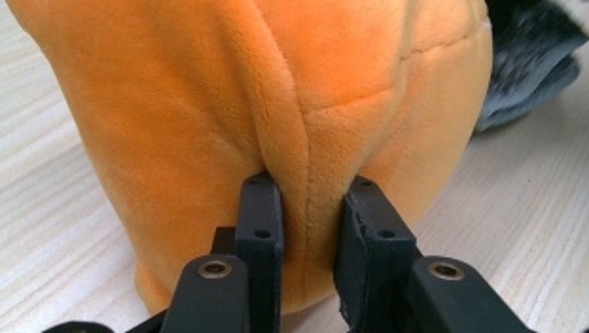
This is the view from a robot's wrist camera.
Question: What's the z-distance of the point at (343, 286) from the camera?
Answer: About 8.8cm.

Question: Tell me the distance between the camera and the point at (99, 252).
Answer: About 14.5cm.

Question: Could you check which is nearer to the camera, the point at (504, 0) or the point at (381, 271)?
Answer: The point at (381, 271).

Question: How far back from the lens is the point at (279, 210)?
Answer: About 8.2cm.

Question: Now find how far the point at (302, 6) is from the point at (279, 210).
Answer: About 4.3cm.

